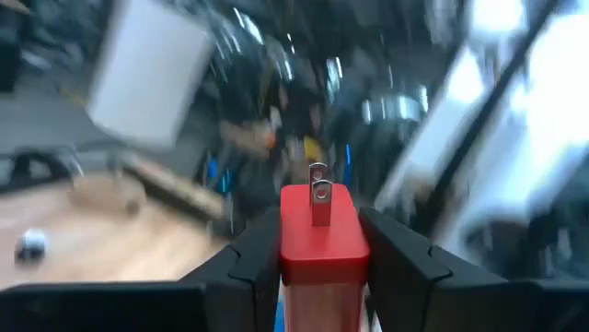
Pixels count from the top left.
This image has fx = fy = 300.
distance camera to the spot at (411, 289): 0.067 metres
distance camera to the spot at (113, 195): 0.623 metres
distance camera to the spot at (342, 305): 0.095 metres
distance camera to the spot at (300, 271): 0.089 metres
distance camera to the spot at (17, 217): 0.492 metres
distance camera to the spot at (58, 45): 4.084 metres
